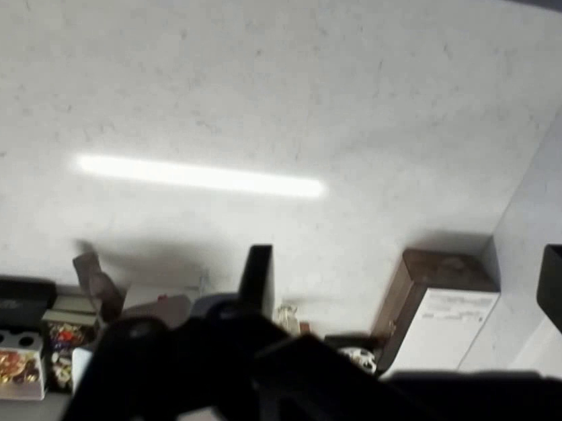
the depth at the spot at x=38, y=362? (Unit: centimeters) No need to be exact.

About 69 cm from the camera.

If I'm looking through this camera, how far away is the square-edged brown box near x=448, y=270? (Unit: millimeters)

687 mm, roughly.

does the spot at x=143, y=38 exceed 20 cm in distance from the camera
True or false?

true

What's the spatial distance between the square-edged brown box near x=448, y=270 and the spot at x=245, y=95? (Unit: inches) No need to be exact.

It's about 15 in.

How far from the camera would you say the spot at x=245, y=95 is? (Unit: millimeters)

It's 545 mm away.

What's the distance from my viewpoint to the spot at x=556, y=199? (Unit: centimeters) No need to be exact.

60 cm, roughly.

